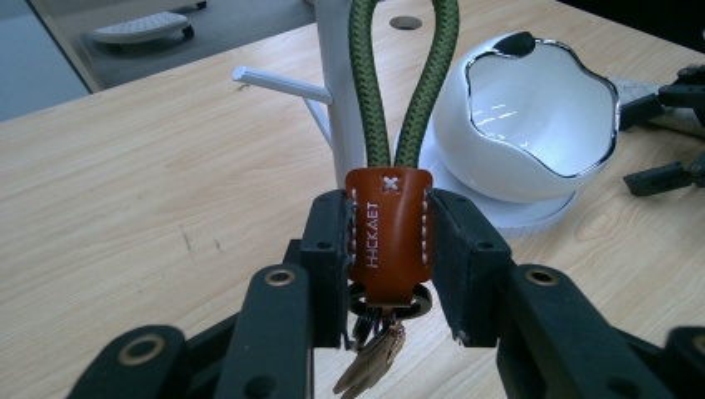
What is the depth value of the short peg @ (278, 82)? 156 mm
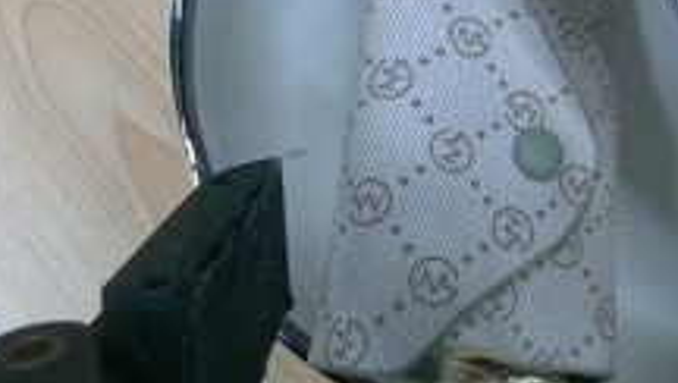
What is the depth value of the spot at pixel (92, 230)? 212 mm
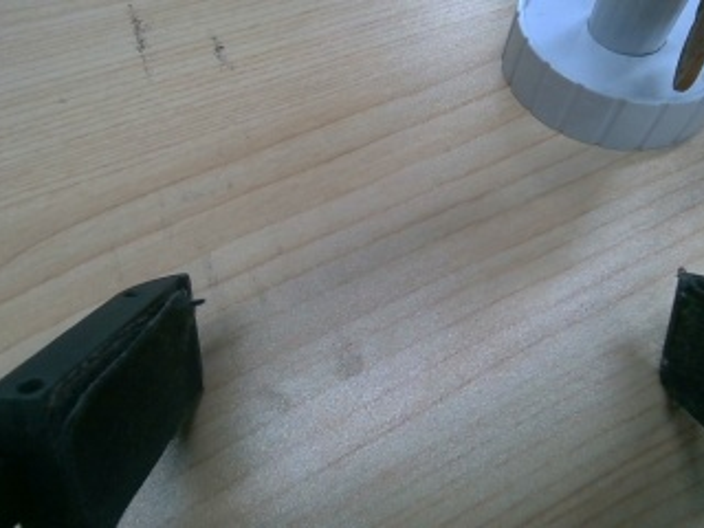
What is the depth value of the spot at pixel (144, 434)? 70 mm
